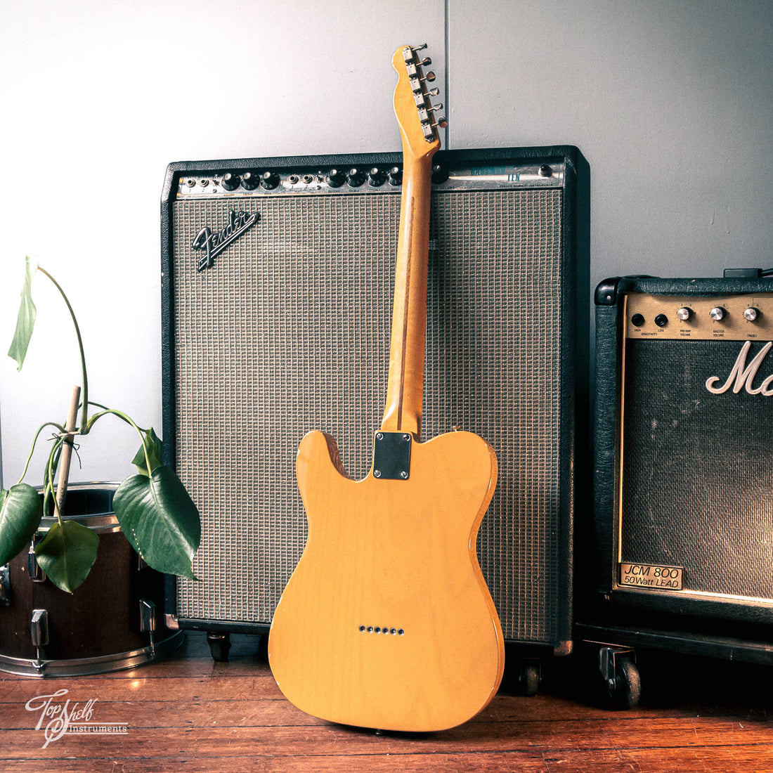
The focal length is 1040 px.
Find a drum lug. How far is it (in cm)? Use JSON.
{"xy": [39, 634], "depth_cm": 162.9}
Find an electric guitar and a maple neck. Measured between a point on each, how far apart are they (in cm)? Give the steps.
Electric guitar: pixel (393, 523), depth ≈ 146.6 cm
Maple neck: pixel (412, 240), depth ≈ 155.7 cm
Gap in the image plane ≈ 41.2 cm
Depth gap = 155.7 - 146.6 = 9.1 cm
Total distance = sqrt(gap in the image plane^2 + depth gap^2) = sqrt(41.2^2 + 9.1^2) = 42.2 cm
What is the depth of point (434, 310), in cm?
162.3
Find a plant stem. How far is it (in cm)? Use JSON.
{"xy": [81, 348], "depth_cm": 163.4}
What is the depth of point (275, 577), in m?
1.663
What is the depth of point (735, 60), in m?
1.892
